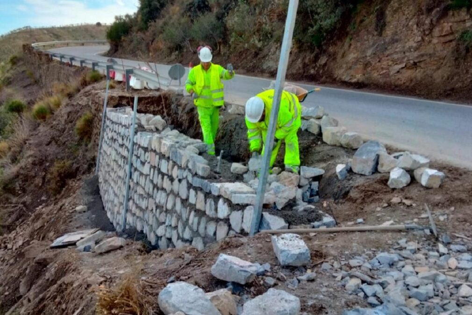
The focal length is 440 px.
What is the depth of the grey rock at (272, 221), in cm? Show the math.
Edges: (259, 225), (288, 224)
True size ≈ 28.9 cm
Apparent size = √((288 − 259)² + (225 − 224)²) = 29 px
Depth = focal length × true size / apparent size = 440 × 28.9 / 29 = 438.5 cm
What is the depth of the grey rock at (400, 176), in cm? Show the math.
Edges: (388, 179), (411, 178)
True size ≈ 25.2 cm
Apparent size = √((411 − 388)² + (179 − 178)²) = 23 px
Depth = focal length × true size / apparent size = 440 × 25.2 / 23 = 482.1 cm
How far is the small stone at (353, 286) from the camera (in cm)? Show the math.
Edges: (345, 284), (361, 284)
True size ≈ 11.9 cm
Apparent size = 361 − 345 = 16 px
Depth = focal length × true size / apparent size = 440 × 11.9 / 16 = 327.2 cm
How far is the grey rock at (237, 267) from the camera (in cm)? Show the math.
Edges: (212, 264), (256, 275)
True size ≈ 33.9 cm
Apparent size = √((256 − 212)² + (275 − 264)²) = 45 px
Depth = focal length × true size / apparent size = 440 × 33.9 / 45 = 331.5 cm
